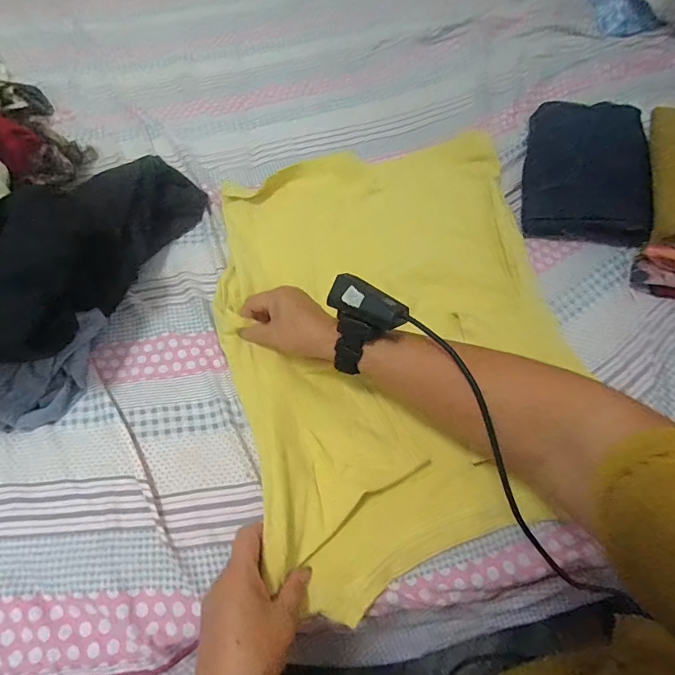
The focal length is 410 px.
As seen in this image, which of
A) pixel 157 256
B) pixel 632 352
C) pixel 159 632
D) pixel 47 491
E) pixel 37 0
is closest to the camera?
pixel 159 632

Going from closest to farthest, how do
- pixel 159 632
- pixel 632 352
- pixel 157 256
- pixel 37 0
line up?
pixel 159 632 < pixel 632 352 < pixel 157 256 < pixel 37 0

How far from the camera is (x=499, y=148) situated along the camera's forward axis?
0.656 meters

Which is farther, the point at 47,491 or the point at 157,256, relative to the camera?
the point at 157,256

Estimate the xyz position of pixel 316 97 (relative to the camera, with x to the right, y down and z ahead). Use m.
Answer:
(-0.040, -0.442, 0.761)

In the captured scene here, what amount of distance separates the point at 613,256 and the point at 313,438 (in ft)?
1.439

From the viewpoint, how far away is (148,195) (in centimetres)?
54.0

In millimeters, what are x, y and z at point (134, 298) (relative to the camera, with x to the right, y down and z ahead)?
(-257, -49, 524)

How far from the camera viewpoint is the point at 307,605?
1.119 ft

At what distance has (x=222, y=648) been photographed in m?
0.276

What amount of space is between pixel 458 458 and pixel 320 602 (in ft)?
0.567

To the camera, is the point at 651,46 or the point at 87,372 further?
the point at 651,46

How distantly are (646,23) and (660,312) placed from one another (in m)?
0.616

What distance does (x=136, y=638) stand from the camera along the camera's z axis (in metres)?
0.341

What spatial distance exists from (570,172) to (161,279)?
0.570 m

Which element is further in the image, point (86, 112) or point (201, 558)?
point (86, 112)

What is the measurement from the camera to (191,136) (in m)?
0.688

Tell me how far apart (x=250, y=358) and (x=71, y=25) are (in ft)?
3.343

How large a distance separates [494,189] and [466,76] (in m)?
0.325

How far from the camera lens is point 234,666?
0.876 ft

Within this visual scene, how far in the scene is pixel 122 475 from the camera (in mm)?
400

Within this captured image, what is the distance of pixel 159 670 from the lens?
34.8 cm

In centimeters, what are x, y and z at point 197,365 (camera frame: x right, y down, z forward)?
(-15.9, 3.2, 47.0)
